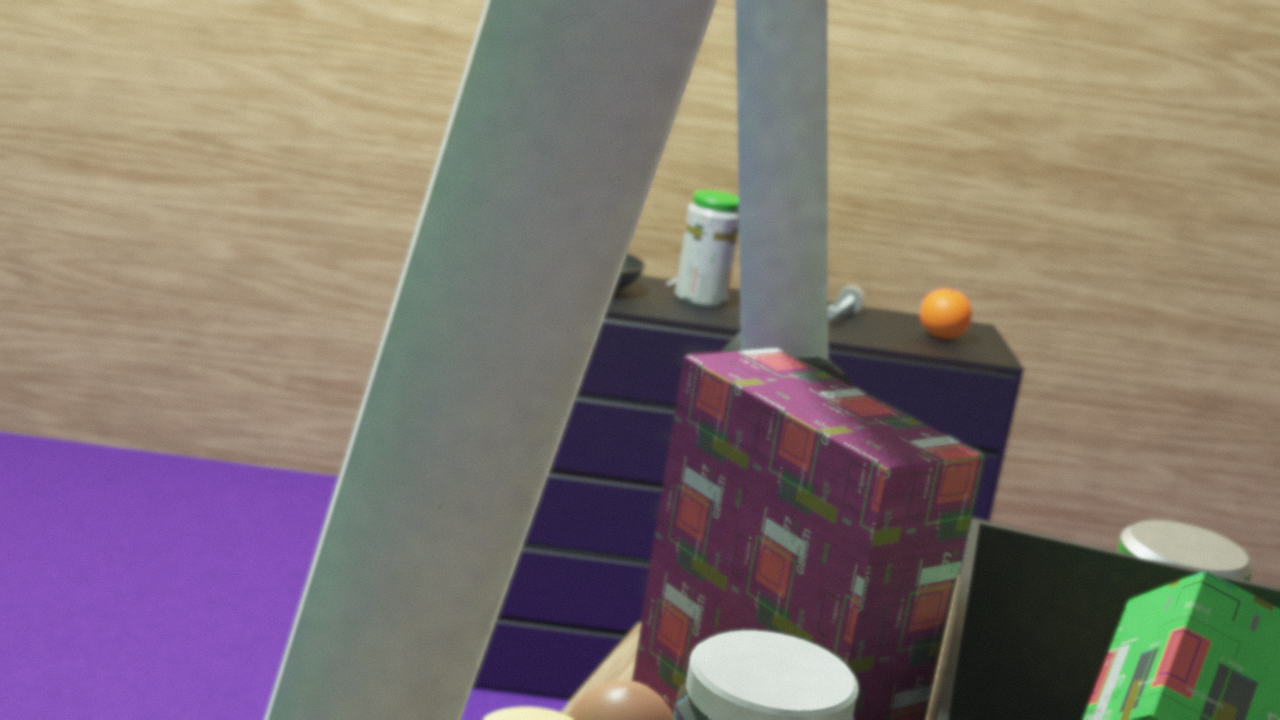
Distance of the box at (805, 528) from the lens (inches)? 33 inches
How far into the scene is point (217, 273), counting from the camera (inches)? 120 inches
Estimate depth: point (1187, 60). (in inches) 116 inches
